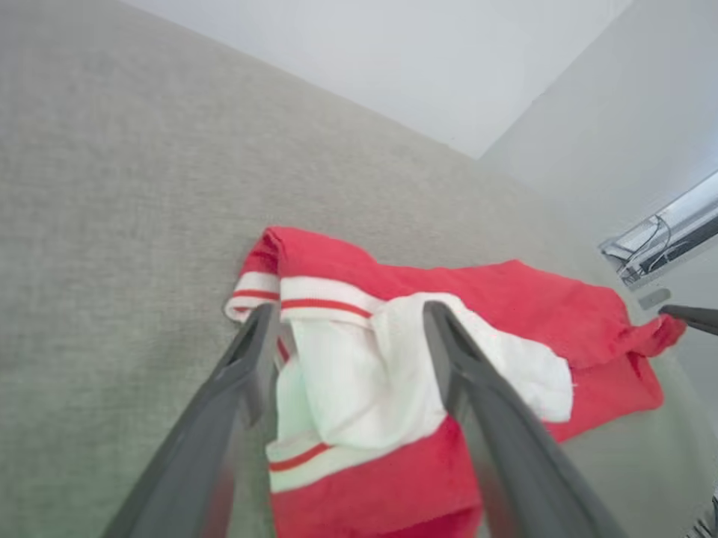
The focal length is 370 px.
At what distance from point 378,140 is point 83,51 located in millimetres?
234

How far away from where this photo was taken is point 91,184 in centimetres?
15.9

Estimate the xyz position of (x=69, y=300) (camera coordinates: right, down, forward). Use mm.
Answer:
(-107, 12, 131)

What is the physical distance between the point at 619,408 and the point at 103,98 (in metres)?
0.42

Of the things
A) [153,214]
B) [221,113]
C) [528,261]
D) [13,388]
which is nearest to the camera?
[13,388]

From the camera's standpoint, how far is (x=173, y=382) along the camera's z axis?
0.14 m

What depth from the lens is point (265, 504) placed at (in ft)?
0.45

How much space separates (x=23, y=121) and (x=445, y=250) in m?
0.27

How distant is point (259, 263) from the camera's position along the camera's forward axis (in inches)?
6.80

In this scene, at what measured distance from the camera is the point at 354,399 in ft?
0.43

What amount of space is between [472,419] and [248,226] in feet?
0.51

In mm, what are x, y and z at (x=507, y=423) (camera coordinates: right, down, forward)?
(27, 28, 68)

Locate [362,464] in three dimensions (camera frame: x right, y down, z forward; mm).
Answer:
(1, 74, 140)

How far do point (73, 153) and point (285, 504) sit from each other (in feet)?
0.58

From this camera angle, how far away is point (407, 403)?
0.13 metres

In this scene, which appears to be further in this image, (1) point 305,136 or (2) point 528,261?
(2) point 528,261

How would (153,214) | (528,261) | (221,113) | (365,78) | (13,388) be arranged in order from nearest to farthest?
(13,388), (153,214), (221,113), (528,261), (365,78)

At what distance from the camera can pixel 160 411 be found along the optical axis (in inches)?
5.09

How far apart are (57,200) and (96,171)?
0.02 meters

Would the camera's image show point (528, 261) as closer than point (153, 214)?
No

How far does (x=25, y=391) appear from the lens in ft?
0.36

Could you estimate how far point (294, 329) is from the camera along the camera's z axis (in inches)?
5.54

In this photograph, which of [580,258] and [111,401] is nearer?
[111,401]
